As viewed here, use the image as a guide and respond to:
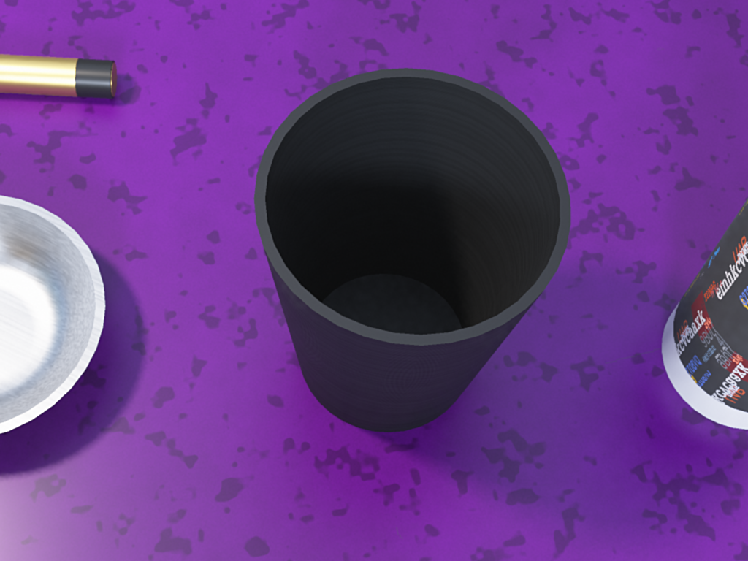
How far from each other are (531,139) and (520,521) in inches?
5.22

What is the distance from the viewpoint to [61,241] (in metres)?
0.428

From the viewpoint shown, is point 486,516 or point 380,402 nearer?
point 380,402

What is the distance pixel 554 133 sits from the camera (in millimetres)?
483

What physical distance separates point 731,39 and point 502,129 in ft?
0.613

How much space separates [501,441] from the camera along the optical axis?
427 mm

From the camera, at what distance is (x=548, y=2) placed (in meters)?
0.511

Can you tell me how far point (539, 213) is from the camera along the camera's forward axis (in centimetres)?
36.3

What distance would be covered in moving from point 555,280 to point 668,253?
0.147ft

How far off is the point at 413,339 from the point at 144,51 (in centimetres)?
21.6

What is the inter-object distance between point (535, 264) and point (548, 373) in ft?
0.286

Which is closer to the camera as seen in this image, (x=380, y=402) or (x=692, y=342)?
(x=380, y=402)

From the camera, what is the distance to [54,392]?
1.313 ft

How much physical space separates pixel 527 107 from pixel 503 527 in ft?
0.546

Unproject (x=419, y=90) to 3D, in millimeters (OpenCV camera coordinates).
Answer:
(13, -55, 367)

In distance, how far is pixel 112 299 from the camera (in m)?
0.441

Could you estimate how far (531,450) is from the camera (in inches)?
16.77

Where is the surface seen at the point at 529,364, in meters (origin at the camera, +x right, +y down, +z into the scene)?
(0.055, 0.029, 0.440)

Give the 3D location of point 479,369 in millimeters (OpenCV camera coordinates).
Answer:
(33, 27, 388)

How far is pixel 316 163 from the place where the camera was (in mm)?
378
